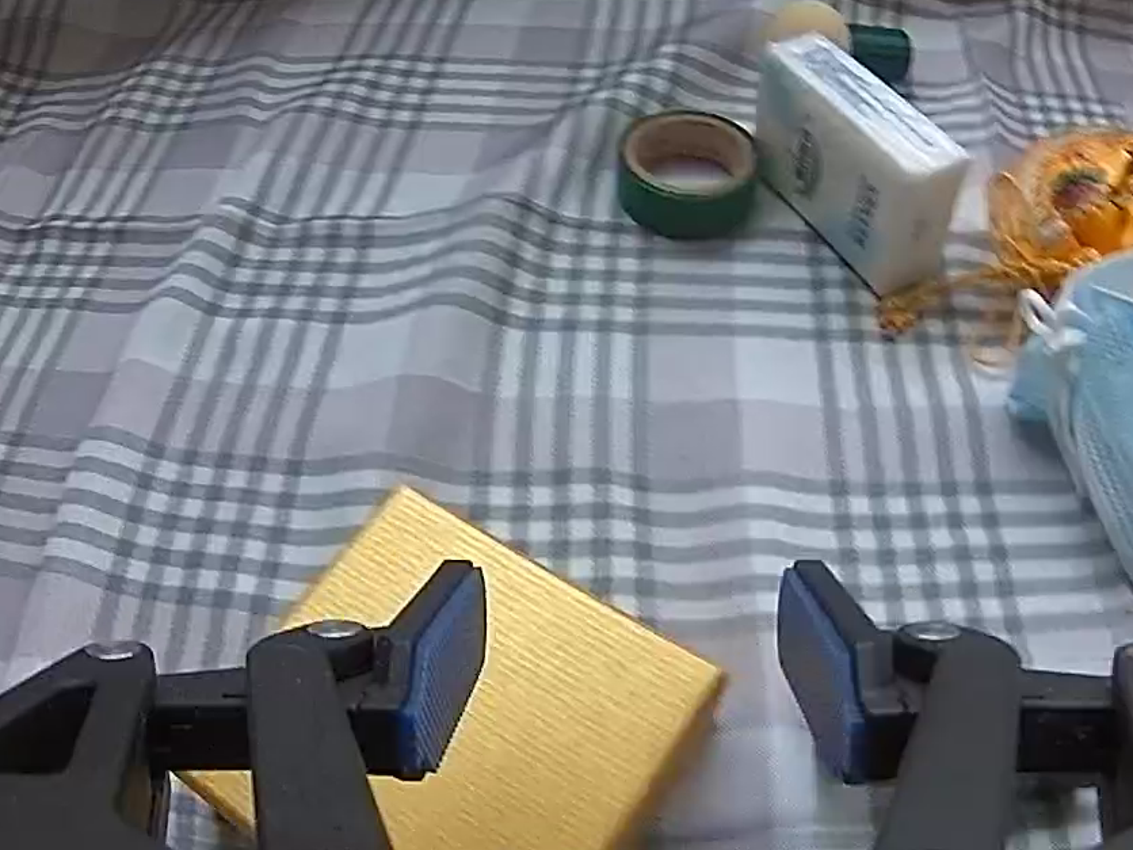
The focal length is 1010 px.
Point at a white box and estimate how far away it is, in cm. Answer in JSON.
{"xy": [855, 159], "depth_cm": 29.4}
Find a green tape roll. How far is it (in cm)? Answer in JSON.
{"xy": [660, 201], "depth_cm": 31.9}
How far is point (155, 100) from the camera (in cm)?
36.9
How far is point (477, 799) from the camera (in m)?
0.179
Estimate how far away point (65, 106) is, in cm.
37.1
